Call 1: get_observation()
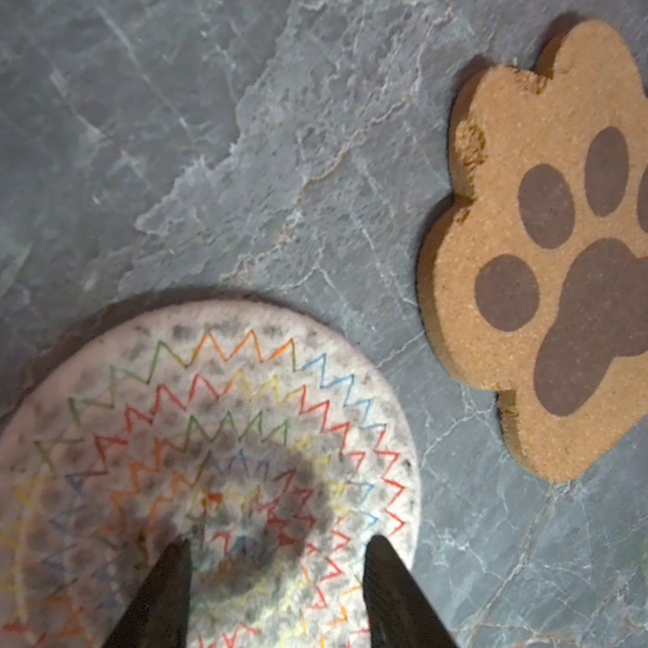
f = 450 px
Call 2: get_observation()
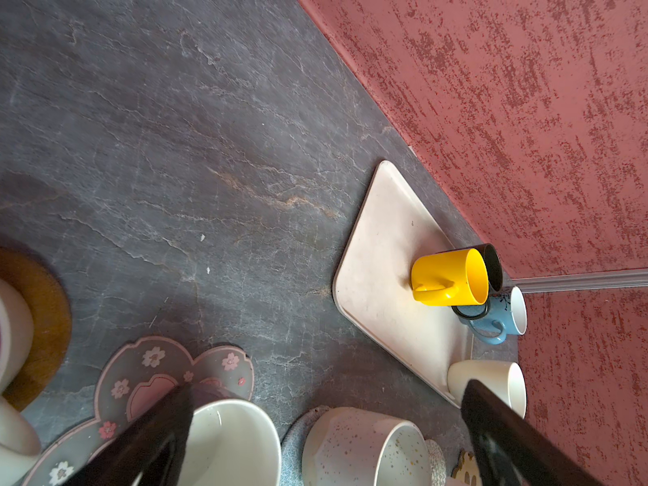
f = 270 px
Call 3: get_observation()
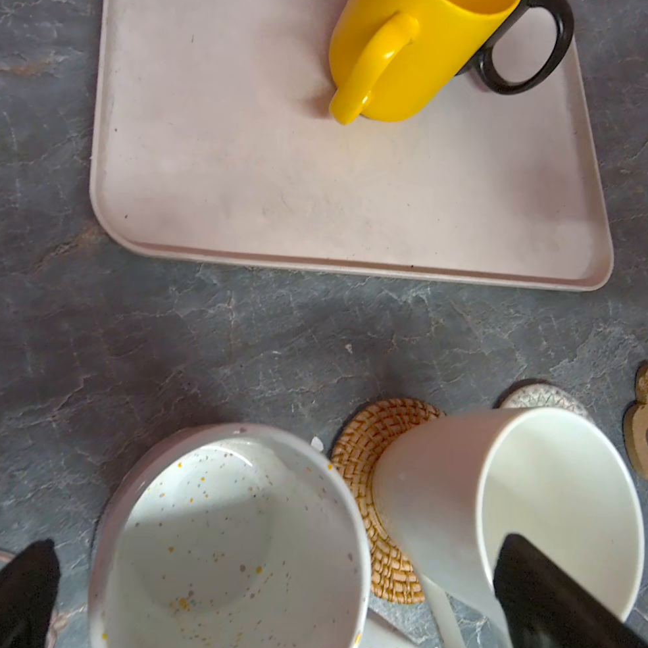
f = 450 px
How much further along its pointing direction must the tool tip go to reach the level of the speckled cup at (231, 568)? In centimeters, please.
About 8.1 centimeters
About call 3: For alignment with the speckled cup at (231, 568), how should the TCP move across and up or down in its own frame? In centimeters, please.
2.1 centimeters to the left / 11.7 centimeters down
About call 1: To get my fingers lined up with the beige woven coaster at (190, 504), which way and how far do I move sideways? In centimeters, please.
1.7 centimeters to the left
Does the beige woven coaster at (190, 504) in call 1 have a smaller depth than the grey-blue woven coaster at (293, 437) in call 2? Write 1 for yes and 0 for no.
1
